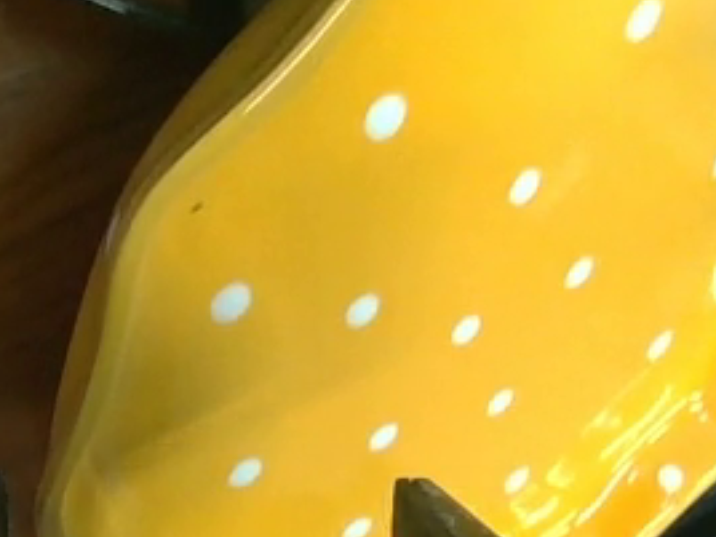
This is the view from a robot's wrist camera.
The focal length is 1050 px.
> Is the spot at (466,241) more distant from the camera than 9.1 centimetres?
yes
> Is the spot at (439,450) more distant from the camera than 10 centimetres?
yes
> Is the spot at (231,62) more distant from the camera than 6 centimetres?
yes
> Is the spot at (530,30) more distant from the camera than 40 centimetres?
no
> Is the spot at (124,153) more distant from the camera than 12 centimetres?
yes
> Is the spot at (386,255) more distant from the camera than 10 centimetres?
yes
